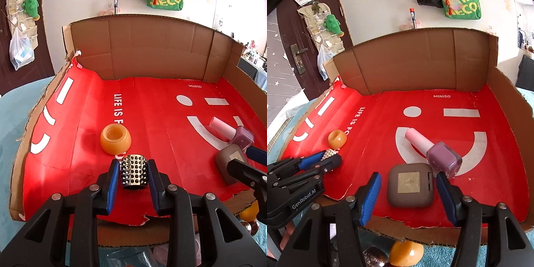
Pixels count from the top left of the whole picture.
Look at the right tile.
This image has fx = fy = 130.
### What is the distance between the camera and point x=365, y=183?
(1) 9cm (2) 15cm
2

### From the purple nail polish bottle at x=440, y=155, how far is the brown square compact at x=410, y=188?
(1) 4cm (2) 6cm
1

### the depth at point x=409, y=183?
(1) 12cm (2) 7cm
1

